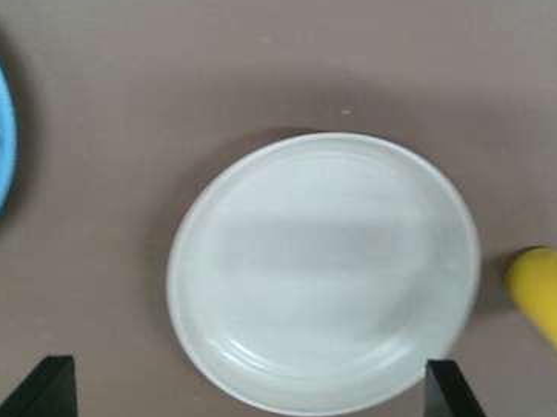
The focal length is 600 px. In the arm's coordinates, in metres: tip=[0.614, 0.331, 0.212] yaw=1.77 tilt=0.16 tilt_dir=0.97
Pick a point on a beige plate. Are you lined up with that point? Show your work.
Beige plate: at (322, 271)
Going straight down, the gripper lands at: (237, 180)
Gap right in the image ≈ 0.055 m
Gap up in the image ≈ -0.070 m
Image right, in the arm's axes = (cos(yaw), sin(yaw)) = (cos(1.77), sin(1.77)) = (-0.198, 0.980)
Image up, in the arm's axes = (-sin(yaw), cos(yaw)) = (-0.980, -0.198)
Move = gap right · image right + gap up · image up = 0.055 · (-0.198, 0.980) + (-0.070) · (-0.980, -0.198) = (0.058, 0.068) m
Goal = tip + move = (0.614, 0.331) + (0.058, 0.068) = (0.672, 0.399) m
Length of the move = √(0.058² + 0.068²) = 0.089 m
Lined up (within 0.02 m)? 0.089 ≥ 0.02, so no
